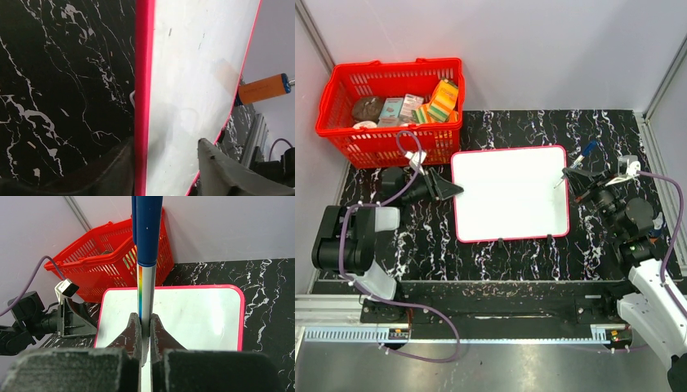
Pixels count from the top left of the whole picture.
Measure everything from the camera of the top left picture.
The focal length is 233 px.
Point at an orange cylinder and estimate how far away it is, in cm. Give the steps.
Position in the image: (264, 87)
Edges: (267, 77), (272, 97)
Apparent span = √((272 - 267)² + (97 - 77)²) = 21 px
Physical span ≈ 5.5 cm
Depth = focal length × physical span / apparent span = 233 × 5.5 / 21 = 61.0 cm
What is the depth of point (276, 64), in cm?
78.0
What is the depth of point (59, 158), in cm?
20.5
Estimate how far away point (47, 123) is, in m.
0.204
